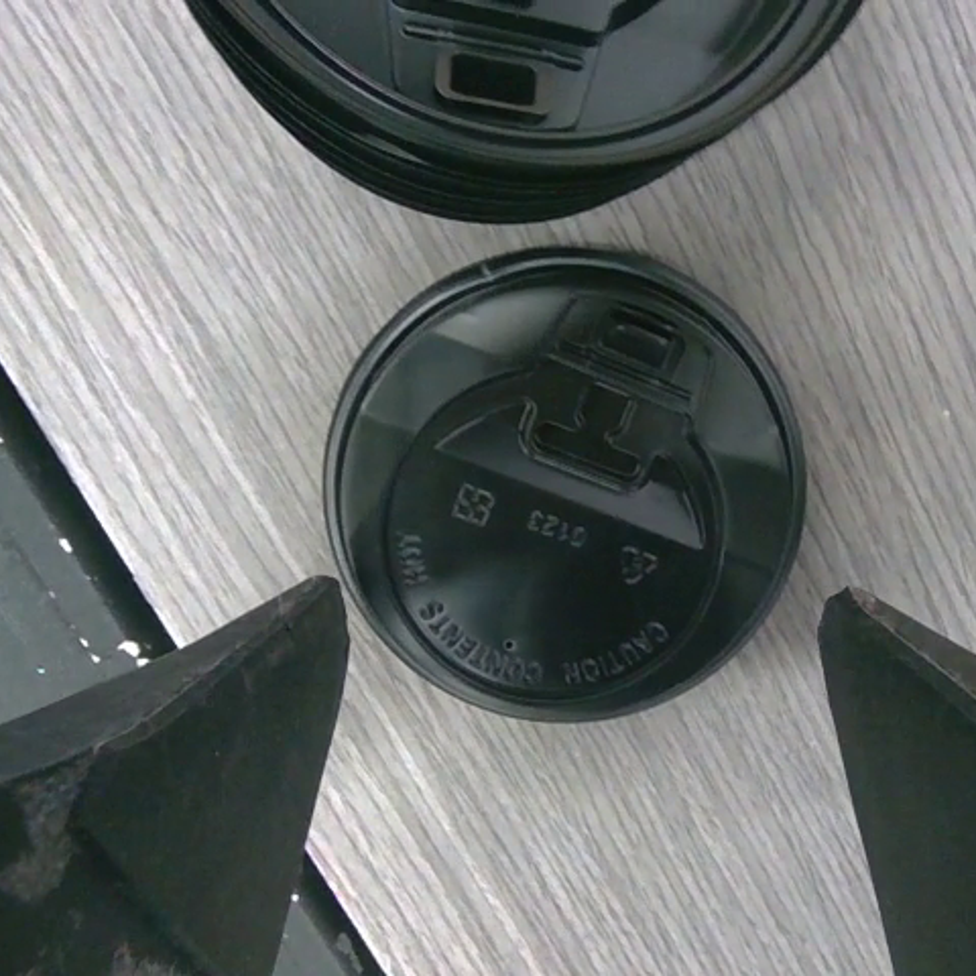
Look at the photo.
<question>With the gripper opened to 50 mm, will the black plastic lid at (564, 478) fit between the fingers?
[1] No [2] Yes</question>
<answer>1</answer>
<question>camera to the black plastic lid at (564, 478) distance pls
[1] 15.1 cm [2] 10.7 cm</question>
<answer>1</answer>
